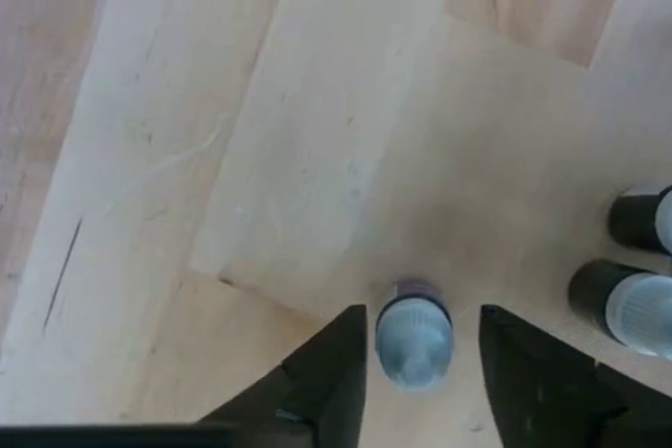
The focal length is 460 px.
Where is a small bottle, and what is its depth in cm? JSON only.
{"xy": [660, 318], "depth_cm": 9.1}
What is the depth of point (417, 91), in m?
0.127
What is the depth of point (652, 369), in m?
0.132
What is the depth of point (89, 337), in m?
0.136
